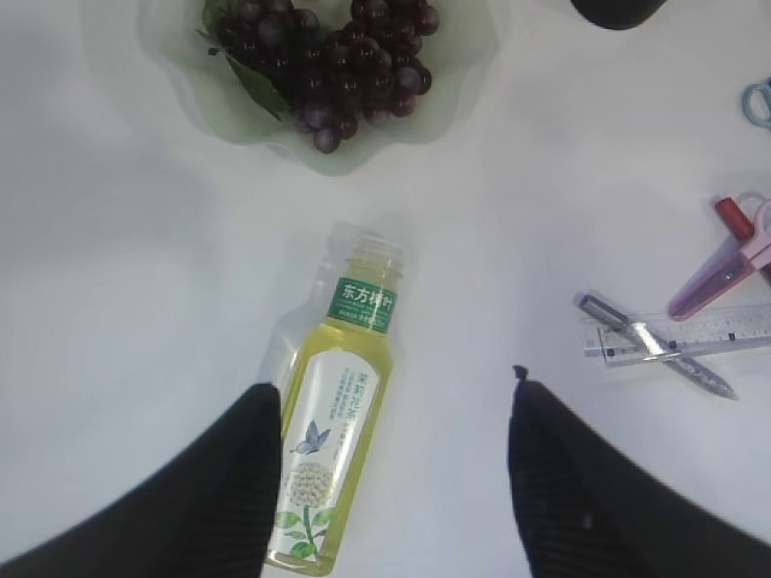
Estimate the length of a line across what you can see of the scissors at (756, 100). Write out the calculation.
Real size ≈ 3.4 cm
Opposite edges: (756, 83), (756, 125)
Size in the image = 125 - 83 = 42 px
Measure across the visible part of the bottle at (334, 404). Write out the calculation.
Real size ≈ 5.5 cm
Opposite edges: (288, 391), (376, 417)
Size in the image = √((376 - 288)² + (417 - 391)²) = 92 px
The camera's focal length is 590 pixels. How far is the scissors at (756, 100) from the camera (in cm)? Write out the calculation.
Depth = focal length · real size / size in the image = 590 · 3.4 / 42 = 47.8 cm
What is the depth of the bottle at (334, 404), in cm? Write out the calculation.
Depth = focal length · real size / size in the image = 590 · 5.5 / 92 = 35.3 cm
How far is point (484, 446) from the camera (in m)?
0.415
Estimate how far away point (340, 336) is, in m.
0.362
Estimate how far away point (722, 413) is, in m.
0.436
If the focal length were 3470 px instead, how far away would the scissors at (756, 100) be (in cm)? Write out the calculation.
Depth = focal length · real size / size in the image = 3470 · 3.4 / 42 = 280.9 cm
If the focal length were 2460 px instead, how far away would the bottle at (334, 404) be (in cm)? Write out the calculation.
Depth = focal length · real size / size in the image = 2460 · 5.5 / 92 = 147.1 cm
